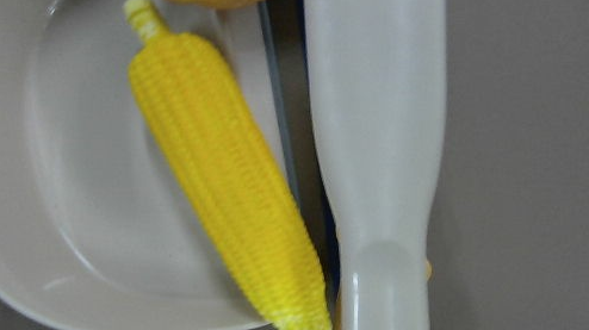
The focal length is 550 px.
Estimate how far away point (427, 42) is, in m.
0.141
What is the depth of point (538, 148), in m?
0.295
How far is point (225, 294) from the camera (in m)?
0.324
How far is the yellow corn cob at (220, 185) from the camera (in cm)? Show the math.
Physical size ≈ 4.6 cm
Endpoints: (191, 200), (273, 159)
Size in pixels = √((273 - 191)² + (200 - 159)²) = 92 px
Depth = focal length · physical size / size in pixels = 550 · 4.6 / 92 = 27.5 cm
